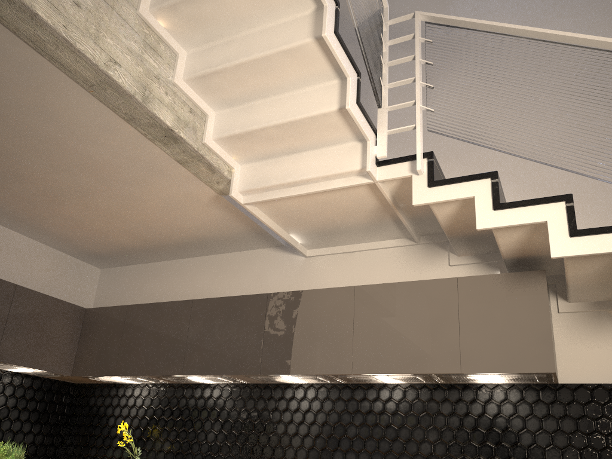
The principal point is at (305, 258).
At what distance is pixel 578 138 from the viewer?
229 centimetres

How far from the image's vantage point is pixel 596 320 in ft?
9.41

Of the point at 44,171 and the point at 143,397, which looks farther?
the point at 143,397

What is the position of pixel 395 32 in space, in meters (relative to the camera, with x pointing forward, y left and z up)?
(4.21, -0.72, 1.80)

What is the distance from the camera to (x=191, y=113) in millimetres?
2762

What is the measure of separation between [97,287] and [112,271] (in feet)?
0.68

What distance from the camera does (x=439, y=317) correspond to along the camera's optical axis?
2883mm

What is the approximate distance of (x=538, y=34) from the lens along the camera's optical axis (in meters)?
2.56

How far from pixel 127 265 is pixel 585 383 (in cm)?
358

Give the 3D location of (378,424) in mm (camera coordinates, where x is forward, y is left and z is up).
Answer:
(3169, -431, -991)

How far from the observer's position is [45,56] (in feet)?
7.14

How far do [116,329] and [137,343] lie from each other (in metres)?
0.26

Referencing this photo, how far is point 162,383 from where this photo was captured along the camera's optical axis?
398 centimetres

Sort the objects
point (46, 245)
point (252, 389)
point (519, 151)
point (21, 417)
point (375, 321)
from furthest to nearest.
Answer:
point (46, 245)
point (21, 417)
point (252, 389)
point (375, 321)
point (519, 151)

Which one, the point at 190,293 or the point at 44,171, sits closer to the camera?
the point at 44,171

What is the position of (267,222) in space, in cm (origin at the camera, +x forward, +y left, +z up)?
(333, 24, 23)

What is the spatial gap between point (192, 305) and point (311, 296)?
0.92m

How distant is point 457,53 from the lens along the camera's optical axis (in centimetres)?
272

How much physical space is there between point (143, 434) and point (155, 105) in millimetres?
2494

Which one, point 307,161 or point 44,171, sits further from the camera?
point 44,171

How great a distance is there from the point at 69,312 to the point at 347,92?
2.75m

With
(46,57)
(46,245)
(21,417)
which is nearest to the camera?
(46,57)

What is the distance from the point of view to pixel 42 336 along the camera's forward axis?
12.4ft
